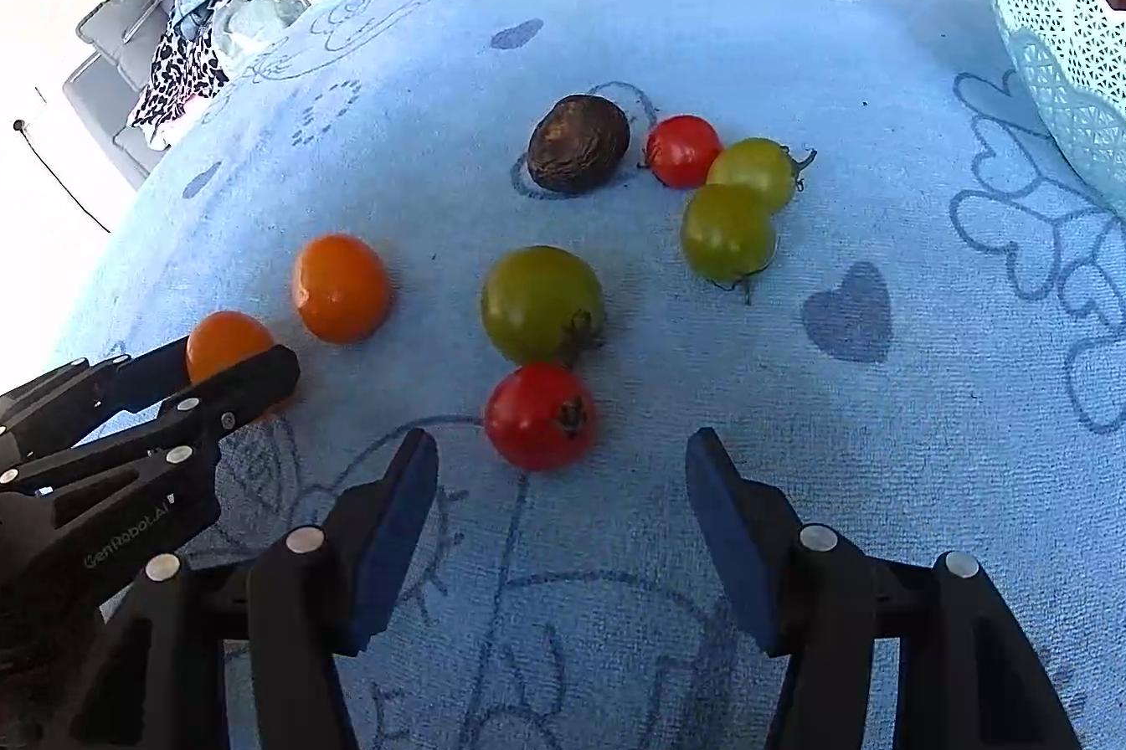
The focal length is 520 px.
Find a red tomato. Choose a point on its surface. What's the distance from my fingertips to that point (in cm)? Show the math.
Where the fingertips would meet: pixel (560, 452), depth ≈ 12.9 cm
Red tomato: pixel (538, 416), depth ≈ 12.3 cm
Ahead = object depth - fingertip depth = 12.3 - 12.9 = -0.6 cm
Right of the fingertips ≈ -0.5 cm
Down from the fingertips ≈ -1.1 cm
Straight-line distance = √(ahead² + right² + down²) = √((-0.6)² + (-0.5)² + (-1.1)²) = 1.3 cm
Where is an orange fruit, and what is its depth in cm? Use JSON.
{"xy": [222, 341], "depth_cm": 15.1}
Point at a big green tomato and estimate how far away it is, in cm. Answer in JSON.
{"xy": [542, 304], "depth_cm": 13.7}
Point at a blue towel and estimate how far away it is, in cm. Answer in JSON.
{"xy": [854, 471], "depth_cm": 11.4}
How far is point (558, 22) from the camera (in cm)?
28.2
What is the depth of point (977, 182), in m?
0.148
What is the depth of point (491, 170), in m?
0.214
